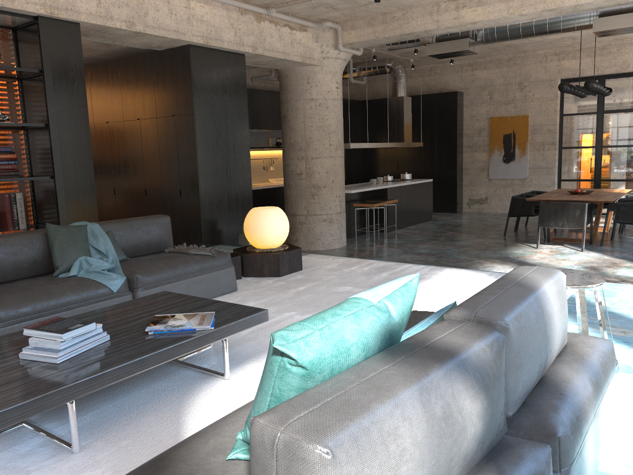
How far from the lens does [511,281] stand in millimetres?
2016

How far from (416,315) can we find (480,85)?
12.1 metres

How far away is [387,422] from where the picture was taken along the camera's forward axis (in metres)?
1.10

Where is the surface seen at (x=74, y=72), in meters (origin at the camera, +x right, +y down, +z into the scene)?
(-2.45, -1.67, 5.55)

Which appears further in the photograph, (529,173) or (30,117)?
(529,173)

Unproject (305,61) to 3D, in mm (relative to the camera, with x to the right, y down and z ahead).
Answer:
(-167, -2720, 8479)

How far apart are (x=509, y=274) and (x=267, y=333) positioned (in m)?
1.92

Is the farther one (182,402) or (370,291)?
(182,402)

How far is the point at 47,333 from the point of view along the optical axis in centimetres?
245

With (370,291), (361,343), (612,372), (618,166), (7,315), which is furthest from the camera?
(618,166)

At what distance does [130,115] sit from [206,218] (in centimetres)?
191

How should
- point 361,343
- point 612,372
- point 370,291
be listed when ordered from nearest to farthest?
point 361,343 → point 370,291 → point 612,372

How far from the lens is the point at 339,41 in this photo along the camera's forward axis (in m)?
8.58

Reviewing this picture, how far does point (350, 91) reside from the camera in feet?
51.5

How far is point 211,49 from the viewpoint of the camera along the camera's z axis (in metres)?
7.08

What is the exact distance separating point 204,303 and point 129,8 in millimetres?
4130

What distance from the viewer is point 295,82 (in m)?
8.97

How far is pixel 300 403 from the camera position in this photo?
1.11 metres

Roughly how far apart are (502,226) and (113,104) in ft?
25.5

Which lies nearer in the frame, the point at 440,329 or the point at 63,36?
the point at 440,329

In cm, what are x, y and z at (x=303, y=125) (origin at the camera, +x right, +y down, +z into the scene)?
(-22, -184, 904)

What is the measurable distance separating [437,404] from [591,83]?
29.2 feet

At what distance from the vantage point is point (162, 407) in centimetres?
260
